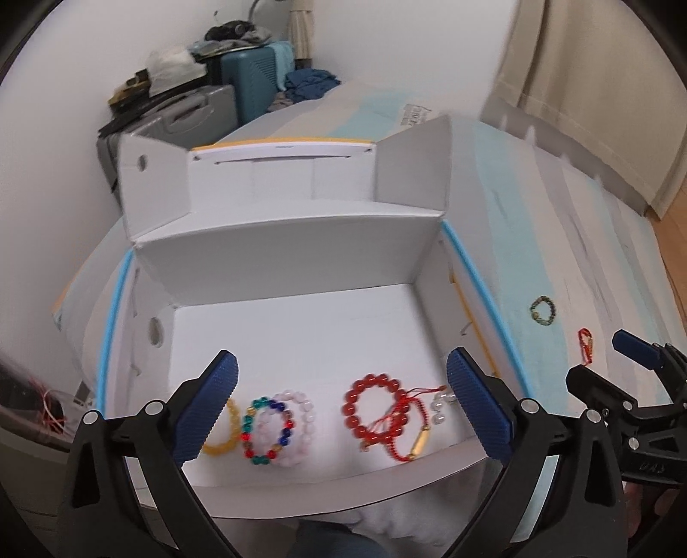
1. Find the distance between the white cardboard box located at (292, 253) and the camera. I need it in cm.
27.1 cm.
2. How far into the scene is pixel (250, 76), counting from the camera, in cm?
67.1 cm from the camera.
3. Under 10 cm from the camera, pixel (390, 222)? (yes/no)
No.
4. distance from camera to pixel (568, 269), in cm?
Pixel (568, 269) sits about 43.3 cm away.
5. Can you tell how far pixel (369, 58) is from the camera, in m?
It's about 0.855 m away.
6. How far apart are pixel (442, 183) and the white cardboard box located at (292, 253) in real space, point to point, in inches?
They're about 7.2 in apart.
